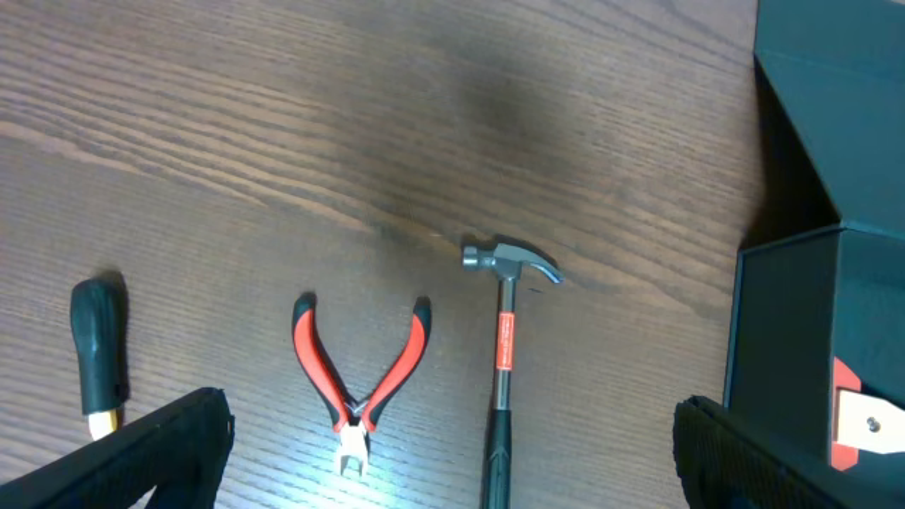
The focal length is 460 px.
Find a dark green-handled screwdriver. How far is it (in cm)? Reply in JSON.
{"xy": [99, 294], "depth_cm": 26.4}
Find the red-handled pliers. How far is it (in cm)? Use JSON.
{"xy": [354, 414], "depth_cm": 27.6}
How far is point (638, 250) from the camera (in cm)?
31.7
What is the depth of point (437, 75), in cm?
32.7
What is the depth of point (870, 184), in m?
0.270
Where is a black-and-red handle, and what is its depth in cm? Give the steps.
Location: (406, 362)
Edges: (369, 431), (429, 308)
Size in pixels = √((429 − 369)² + (431 − 308)²) = 137 px
Physical size ≈ 8.2 cm
Depth = focal length × physical size / size in pixels = 460 × 8.2 / 137 = 27.5 cm
